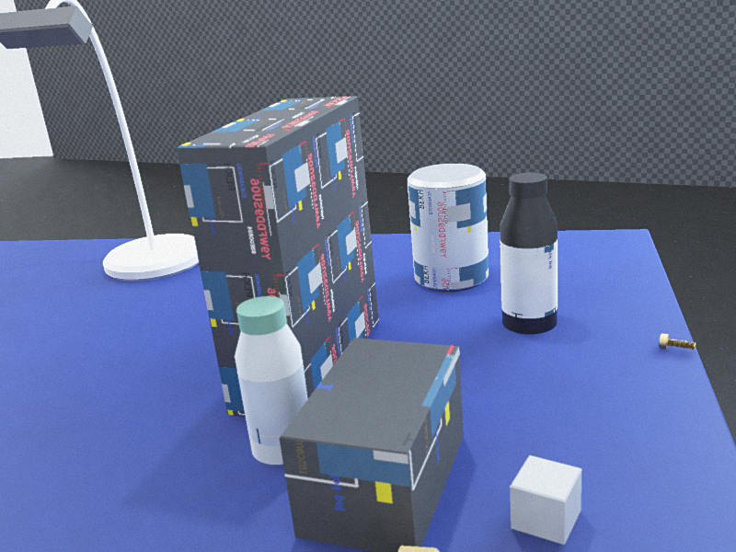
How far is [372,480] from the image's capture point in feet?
1.290

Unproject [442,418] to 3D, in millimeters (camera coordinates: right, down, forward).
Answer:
(44, 84, 444)

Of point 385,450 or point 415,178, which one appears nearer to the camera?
point 385,450

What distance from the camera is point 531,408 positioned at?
530 millimetres

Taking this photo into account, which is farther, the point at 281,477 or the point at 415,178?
the point at 415,178

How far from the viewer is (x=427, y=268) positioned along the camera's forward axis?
0.722m

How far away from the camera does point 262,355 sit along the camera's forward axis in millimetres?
468

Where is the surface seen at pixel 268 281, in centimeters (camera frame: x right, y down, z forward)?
(-6.6, 0.3, 49.8)

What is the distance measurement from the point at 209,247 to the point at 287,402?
0.117 meters

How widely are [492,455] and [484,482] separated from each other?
0.027 m

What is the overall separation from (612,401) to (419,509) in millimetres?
192

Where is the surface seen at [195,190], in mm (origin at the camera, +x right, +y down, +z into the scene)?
(-112, -55, 489)

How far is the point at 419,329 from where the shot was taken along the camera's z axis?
0.658 meters

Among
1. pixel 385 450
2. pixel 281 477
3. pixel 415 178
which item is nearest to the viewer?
pixel 385 450

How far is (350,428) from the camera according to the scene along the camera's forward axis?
1.325 ft

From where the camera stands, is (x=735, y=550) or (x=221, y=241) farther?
(x=221, y=241)

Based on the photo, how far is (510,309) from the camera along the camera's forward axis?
63.3 cm

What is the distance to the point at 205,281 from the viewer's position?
0.515 metres

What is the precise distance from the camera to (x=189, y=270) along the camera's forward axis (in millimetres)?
845

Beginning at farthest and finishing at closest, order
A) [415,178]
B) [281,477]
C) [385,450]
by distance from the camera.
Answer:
1. [415,178]
2. [281,477]
3. [385,450]

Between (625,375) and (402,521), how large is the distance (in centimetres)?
24.2

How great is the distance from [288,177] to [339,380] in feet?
0.454

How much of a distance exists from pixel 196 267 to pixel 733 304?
6.718ft
